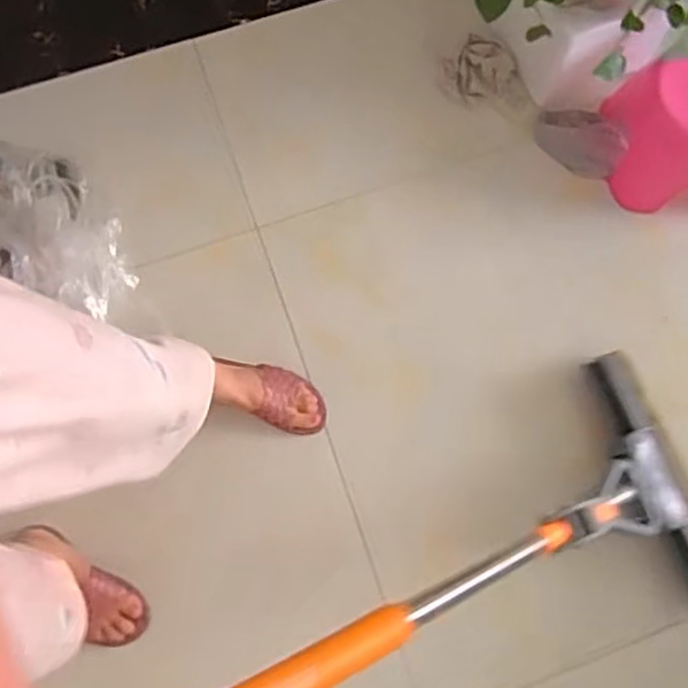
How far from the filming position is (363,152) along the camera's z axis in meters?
1.30

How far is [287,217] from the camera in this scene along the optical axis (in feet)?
4.14

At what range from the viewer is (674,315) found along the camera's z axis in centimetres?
118.3

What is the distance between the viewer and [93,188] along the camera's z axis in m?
1.25

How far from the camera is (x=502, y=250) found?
122.3cm

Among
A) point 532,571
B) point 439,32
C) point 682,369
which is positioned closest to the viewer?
point 532,571

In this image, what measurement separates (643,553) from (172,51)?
1.12 meters

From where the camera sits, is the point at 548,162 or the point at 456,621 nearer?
the point at 456,621

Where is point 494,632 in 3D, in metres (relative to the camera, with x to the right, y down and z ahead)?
(0.203, 0.377, 1.059)

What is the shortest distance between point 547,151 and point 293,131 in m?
0.45

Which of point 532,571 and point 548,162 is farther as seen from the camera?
point 548,162

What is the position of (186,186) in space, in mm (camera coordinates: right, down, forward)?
(-272, -279, 1274)

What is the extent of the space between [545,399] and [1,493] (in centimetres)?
76.8

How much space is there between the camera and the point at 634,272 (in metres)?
1.20

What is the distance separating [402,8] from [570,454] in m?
0.84

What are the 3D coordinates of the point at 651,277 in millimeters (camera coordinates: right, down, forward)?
(501, -114, 1199)

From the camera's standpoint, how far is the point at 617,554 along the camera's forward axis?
104.1 cm

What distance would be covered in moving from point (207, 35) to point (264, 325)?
1.843 feet

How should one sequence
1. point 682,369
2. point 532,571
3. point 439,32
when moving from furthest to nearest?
1. point 439,32
2. point 682,369
3. point 532,571

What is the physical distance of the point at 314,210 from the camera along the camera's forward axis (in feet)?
4.16

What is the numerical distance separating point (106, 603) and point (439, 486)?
1.622 feet

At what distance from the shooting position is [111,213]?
1244mm
